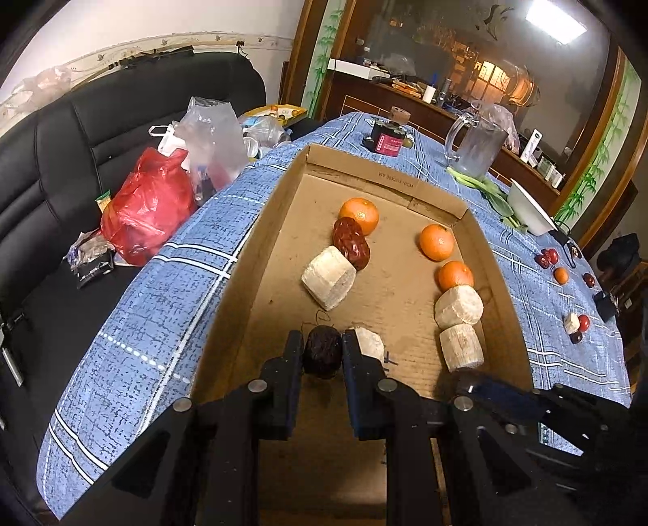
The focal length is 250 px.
What's the camera's distance to the surface at (142, 396)? Answer in a sentence.
The surface at (142, 396) has a depth from the camera of 3.5 in.
Between the surface at (370, 409) and the surface at (187, 334), which is nearer the lens? Answer in a sentence.
Weighing the surface at (187, 334) against the surface at (370, 409) for camera distance, the nearer is the surface at (370, 409).
How much distance separates the camera from the surface at (350, 253)? Answer in a sentence.
The surface at (350, 253) appears at a camera distance of 6.6 in.
From the camera's point of view, which is nearer: the surface at (119, 249) or the surface at (274, 194)? Answer in a sentence.
Depth-wise, of the surface at (119, 249) and the surface at (274, 194), the nearer is the surface at (274, 194).
How much distance lies between the surface at (370, 409) and the surface at (316, 467), point to point? Reply in plain English.
Straight-line distance, the surface at (370, 409) to the surface at (316, 467): 2.6 in.
